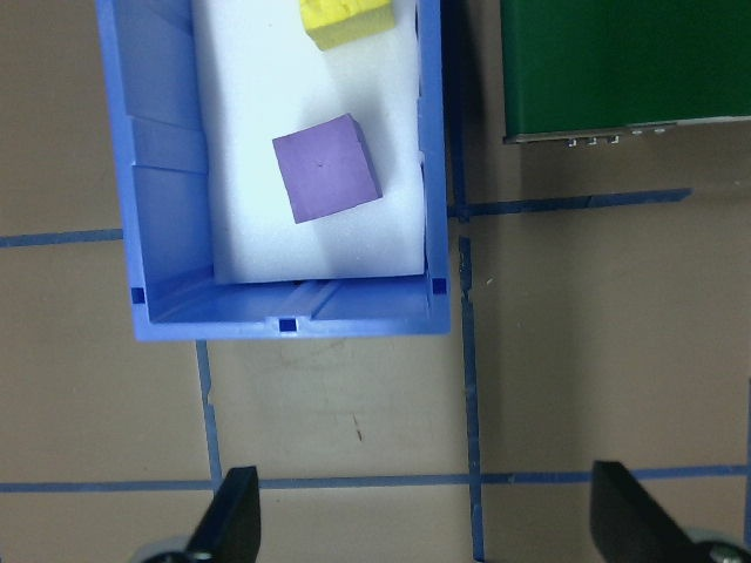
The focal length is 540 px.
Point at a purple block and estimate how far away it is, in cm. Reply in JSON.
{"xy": [326, 168], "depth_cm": 36.8}
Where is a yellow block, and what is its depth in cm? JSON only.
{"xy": [346, 18], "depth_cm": 35.3}
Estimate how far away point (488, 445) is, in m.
0.484
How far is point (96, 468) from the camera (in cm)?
52.5
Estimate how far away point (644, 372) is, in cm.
46.0
